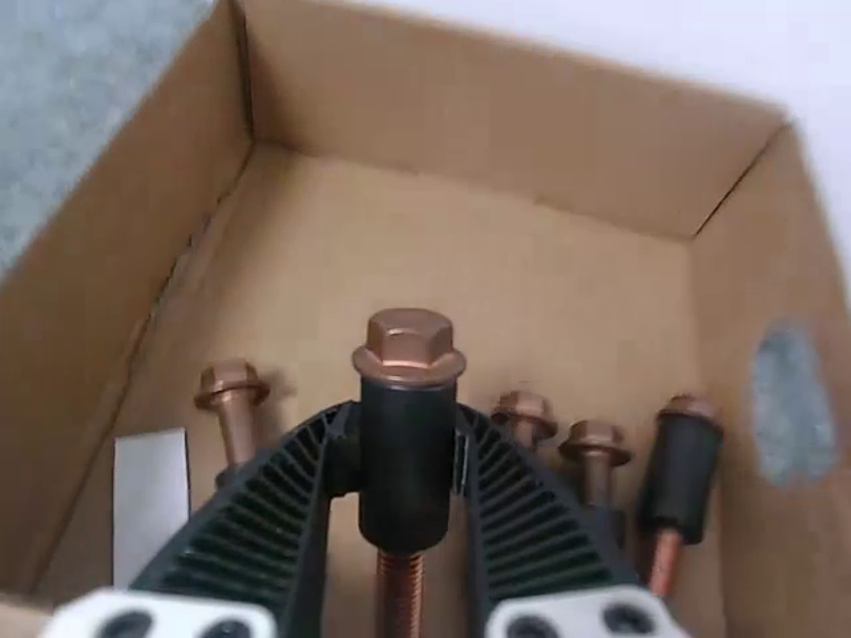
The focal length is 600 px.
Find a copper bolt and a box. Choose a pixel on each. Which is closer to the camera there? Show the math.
Copper bolt: at (527, 411), depth ~ 17.9 cm
Box: at (333, 162), depth ~ 24.1 cm
Compare the depths: 17.9 < 24.1
Closer to the camera: copper bolt
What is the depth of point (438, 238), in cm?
22.9
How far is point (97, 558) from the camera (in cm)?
15.2
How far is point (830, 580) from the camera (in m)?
0.14
